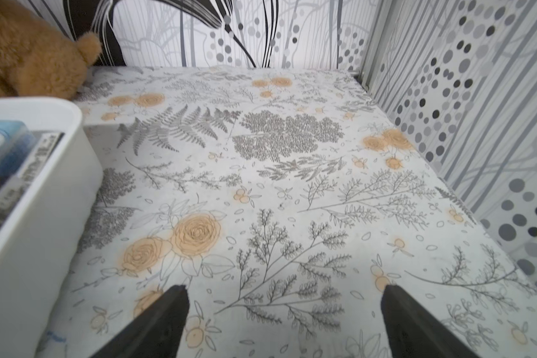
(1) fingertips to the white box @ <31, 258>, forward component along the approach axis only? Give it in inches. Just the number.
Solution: 1.0
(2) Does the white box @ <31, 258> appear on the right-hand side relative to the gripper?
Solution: no
